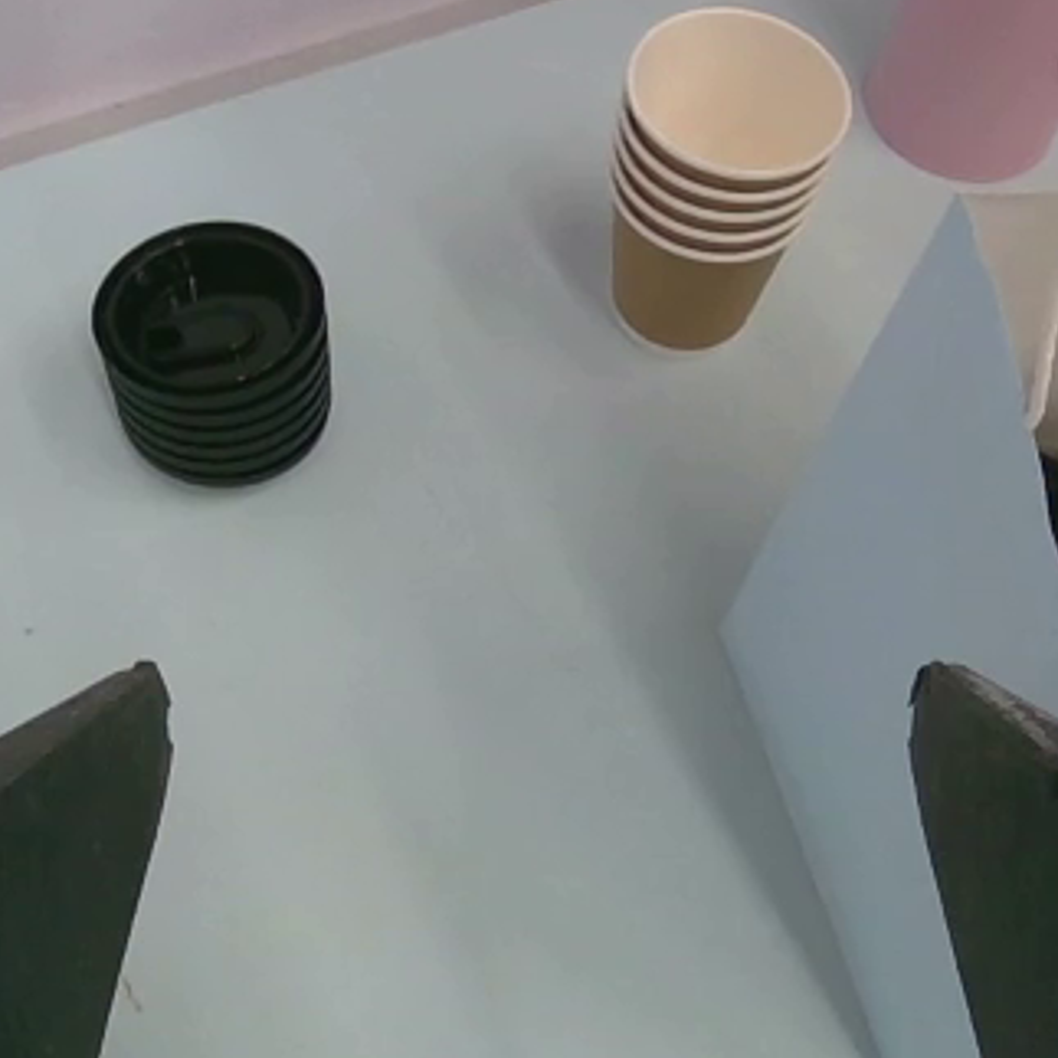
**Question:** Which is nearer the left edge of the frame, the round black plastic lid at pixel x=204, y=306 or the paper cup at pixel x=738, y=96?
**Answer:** The round black plastic lid.

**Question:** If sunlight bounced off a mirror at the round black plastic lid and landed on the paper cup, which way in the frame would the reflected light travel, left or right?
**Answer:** Right.

